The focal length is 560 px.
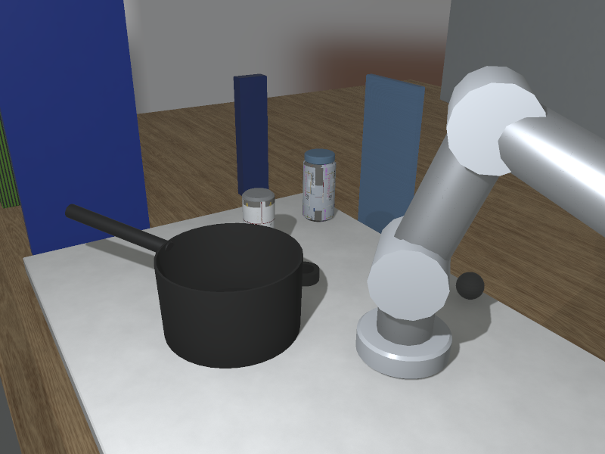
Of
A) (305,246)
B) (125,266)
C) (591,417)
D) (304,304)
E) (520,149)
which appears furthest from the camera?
(305,246)

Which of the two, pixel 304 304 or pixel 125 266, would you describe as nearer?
pixel 304 304

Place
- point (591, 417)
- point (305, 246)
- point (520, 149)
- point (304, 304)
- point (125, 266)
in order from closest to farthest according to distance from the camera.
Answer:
point (520, 149)
point (591, 417)
point (304, 304)
point (125, 266)
point (305, 246)

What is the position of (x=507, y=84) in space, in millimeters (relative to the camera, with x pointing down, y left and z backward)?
(-137, -198, -538)

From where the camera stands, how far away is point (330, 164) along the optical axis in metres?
1.08

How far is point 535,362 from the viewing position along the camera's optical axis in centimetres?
73.6

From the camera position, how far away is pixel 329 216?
1.12m

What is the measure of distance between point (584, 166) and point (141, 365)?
562mm

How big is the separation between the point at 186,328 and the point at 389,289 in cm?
25.8

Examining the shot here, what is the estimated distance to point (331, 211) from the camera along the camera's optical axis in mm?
1126

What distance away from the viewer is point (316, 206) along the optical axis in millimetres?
1108

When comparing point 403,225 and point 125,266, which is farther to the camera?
point 125,266

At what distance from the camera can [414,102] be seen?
251.6 cm

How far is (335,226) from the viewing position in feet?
3.64

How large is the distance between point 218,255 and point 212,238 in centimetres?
3.1

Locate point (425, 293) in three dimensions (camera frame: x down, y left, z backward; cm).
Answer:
(7.8, -14.4, -65.4)

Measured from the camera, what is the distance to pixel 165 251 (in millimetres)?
782

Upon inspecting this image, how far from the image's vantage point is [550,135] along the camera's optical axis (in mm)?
527

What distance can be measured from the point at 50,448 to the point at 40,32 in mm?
1672

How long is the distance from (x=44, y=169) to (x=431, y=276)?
2355 millimetres

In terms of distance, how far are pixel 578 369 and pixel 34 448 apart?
153.0cm

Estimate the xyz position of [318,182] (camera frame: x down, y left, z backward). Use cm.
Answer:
(-8.6, -3.0, -108.6)

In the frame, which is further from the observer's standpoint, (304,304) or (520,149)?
(304,304)
